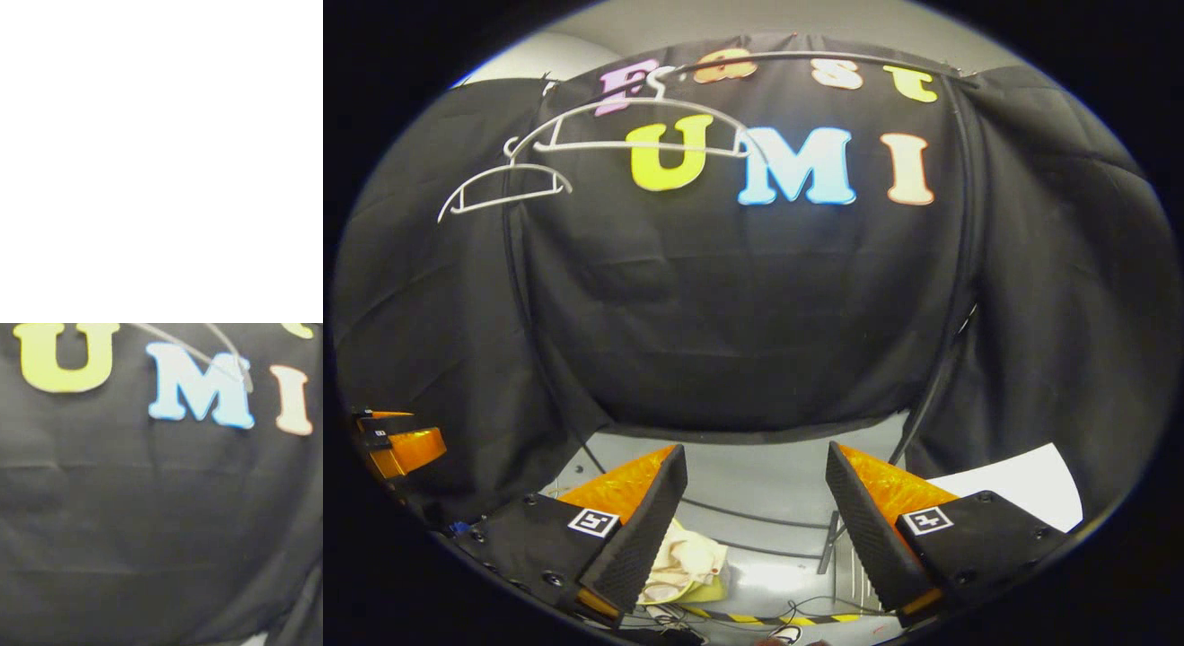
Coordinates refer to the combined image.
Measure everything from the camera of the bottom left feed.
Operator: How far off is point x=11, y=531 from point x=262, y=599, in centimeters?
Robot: The distance is about 109.4cm.
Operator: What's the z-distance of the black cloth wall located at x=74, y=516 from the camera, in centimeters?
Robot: Its depth is about 93.7cm.
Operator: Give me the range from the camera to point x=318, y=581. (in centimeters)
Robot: That's 127.0cm.
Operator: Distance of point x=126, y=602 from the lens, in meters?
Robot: 1.063m from the camera.
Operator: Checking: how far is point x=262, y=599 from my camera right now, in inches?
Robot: Point x=262, y=599 sits about 50.3in away.
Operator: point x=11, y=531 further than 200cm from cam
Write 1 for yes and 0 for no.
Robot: 0
